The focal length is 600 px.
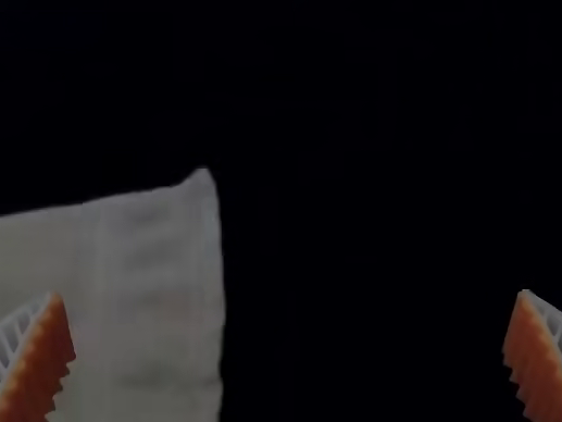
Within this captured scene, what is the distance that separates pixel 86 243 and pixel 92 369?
0.081 meters

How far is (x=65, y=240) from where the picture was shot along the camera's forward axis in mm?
347

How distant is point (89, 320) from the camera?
12.25 inches

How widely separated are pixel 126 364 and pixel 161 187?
11.0 centimetres

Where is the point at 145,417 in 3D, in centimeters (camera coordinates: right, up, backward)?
(-6.7, -10.2, -27.5)

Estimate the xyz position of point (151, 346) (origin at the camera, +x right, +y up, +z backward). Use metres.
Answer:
(-0.066, -0.069, -0.293)

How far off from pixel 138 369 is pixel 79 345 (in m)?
0.041

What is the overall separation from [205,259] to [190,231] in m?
0.022

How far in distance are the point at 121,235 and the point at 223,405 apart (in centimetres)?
12.1

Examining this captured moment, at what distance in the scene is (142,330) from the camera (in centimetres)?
29.9

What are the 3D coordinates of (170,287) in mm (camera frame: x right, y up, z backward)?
(-58, -40, -307)

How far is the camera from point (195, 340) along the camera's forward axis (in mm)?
286

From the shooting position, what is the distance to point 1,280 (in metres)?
0.344

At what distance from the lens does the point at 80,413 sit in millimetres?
287

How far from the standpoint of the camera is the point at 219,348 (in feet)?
0.917

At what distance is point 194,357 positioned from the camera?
0.925 feet

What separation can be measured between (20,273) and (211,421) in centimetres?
16.4

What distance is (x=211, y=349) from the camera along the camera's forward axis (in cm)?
28.1
